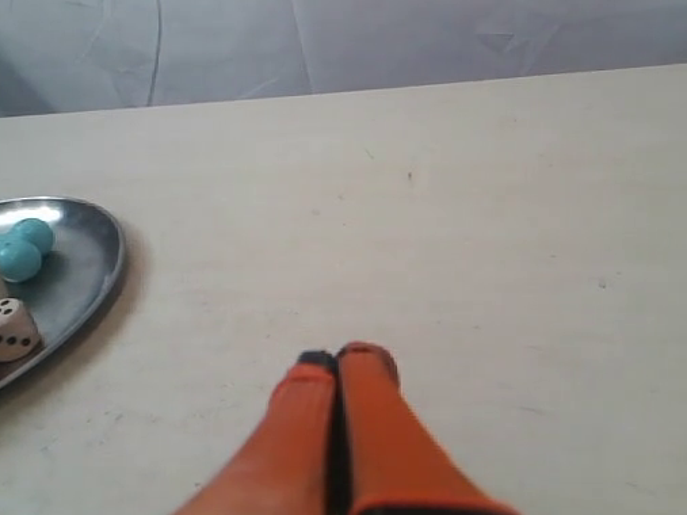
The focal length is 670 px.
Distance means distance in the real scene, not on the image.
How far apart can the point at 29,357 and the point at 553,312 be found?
0.318 meters

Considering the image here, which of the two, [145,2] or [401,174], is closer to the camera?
[401,174]

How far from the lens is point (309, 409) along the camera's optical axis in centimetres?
9.5

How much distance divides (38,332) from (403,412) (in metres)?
0.391

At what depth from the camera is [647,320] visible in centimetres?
36.6

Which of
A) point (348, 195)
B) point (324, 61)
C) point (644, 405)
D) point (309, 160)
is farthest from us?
point (324, 61)

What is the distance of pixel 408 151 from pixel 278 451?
0.497 metres

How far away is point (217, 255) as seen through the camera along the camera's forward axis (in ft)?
1.581

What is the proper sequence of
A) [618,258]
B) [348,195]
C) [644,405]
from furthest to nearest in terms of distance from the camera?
1. [348,195]
2. [618,258]
3. [644,405]

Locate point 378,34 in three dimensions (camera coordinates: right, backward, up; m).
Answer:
(0.041, -0.770, 0.261)

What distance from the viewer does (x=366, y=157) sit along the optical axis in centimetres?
56.6

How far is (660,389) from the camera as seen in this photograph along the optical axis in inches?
12.95

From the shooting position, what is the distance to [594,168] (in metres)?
0.494

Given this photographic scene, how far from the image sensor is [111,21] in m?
0.846

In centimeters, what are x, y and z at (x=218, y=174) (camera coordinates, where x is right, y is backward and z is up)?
(-11.0, -58.4, 7.3)

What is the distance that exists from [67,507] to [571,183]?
0.377m

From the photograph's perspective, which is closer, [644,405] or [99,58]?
[644,405]

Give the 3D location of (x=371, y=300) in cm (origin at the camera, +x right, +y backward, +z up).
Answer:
(1.8, -41.5, -2.6)

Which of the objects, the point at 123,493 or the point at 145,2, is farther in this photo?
the point at 145,2

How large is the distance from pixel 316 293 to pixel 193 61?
1.768 feet

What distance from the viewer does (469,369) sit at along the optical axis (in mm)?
358

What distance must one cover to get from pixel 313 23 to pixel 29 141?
0.345 m

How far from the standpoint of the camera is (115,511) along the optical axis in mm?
323
